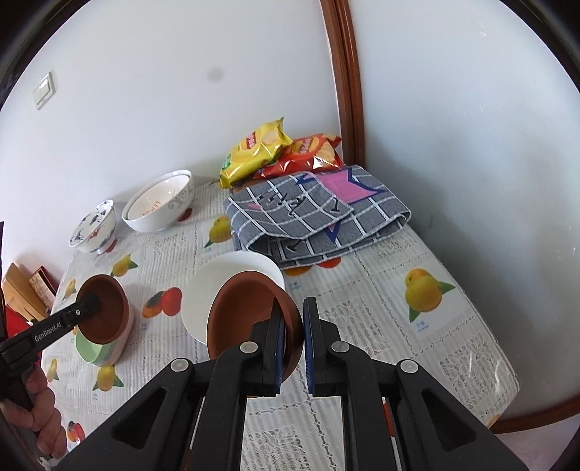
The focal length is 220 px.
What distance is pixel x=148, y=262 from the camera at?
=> About 37.3cm from the camera.
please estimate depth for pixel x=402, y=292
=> Approximately 25.6cm.
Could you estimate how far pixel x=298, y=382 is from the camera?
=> About 20.6cm from the camera.
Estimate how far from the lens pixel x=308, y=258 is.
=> Around 30.8cm.
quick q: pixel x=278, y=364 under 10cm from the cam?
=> yes
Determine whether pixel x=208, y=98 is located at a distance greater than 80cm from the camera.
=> no
